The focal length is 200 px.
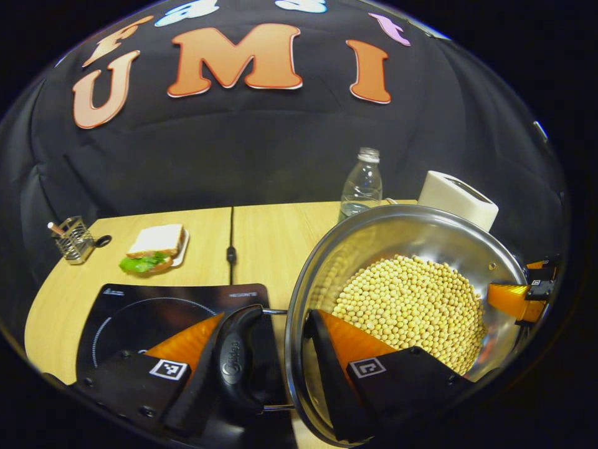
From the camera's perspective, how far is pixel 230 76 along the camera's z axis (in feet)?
1.032

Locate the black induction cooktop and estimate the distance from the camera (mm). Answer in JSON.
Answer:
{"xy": [147, 318], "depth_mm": 161}

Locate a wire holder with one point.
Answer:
[75,240]

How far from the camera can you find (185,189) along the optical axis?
0.496 m

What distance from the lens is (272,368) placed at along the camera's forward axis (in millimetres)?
146

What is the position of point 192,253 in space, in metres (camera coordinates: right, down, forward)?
(-0.195, 0.062, 0.327)

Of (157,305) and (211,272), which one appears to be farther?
(211,272)

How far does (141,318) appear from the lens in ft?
0.520

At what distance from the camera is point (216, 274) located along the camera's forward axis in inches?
11.52

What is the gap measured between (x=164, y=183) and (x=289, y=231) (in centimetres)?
39.4

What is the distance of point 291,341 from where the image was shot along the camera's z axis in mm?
93

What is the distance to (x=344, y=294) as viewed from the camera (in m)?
0.184

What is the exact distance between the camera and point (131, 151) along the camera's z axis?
369mm

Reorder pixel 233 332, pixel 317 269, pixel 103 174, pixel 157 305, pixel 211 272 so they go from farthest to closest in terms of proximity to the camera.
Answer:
pixel 103 174
pixel 211 272
pixel 157 305
pixel 317 269
pixel 233 332

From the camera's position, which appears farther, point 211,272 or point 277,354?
point 211,272

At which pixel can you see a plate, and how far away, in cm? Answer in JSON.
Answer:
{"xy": [183, 249], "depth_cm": 32.1}

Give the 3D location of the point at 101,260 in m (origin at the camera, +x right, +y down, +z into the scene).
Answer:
(-0.417, 0.092, 0.263)

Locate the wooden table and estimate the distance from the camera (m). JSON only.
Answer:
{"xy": [271, 237], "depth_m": 0.396}

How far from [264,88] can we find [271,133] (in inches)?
5.24

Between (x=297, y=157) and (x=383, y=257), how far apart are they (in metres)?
0.382

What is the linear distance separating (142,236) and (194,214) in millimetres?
169

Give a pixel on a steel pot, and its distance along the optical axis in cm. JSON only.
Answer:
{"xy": [396, 215], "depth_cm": 20.2}
